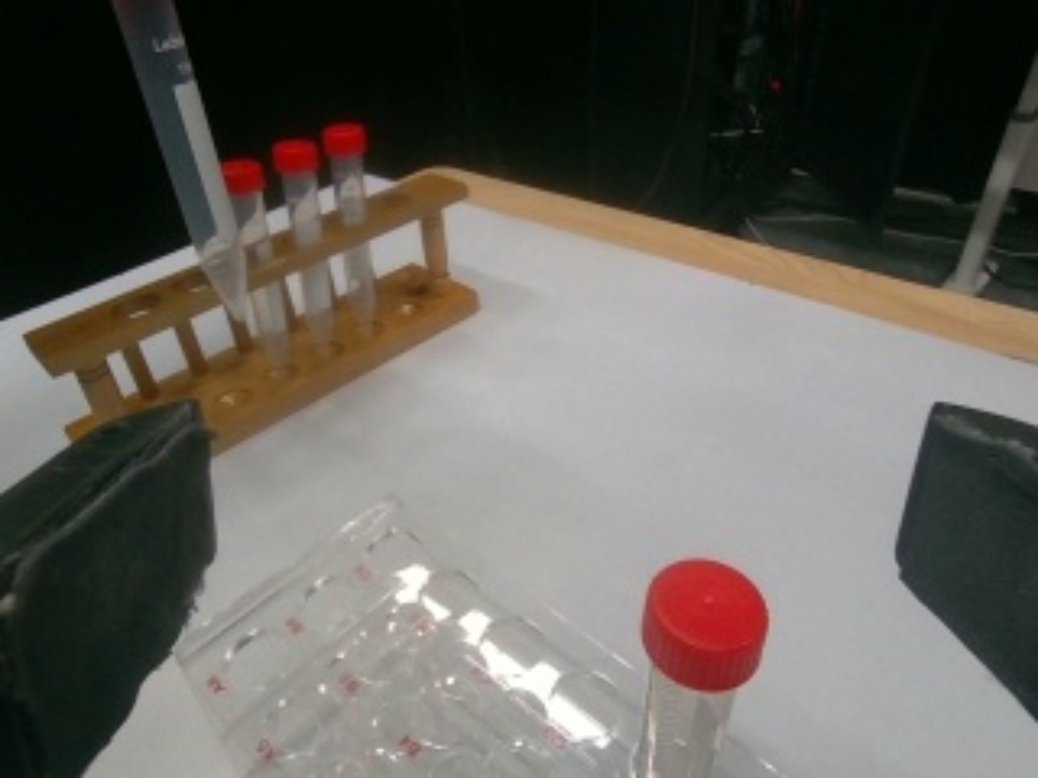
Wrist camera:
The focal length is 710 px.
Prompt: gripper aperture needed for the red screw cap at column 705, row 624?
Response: 19 millimetres.

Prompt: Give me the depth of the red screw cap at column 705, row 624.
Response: 120 millimetres.

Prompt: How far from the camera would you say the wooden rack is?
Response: 380 millimetres.

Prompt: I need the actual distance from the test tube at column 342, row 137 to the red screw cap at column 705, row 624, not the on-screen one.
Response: 309 millimetres.

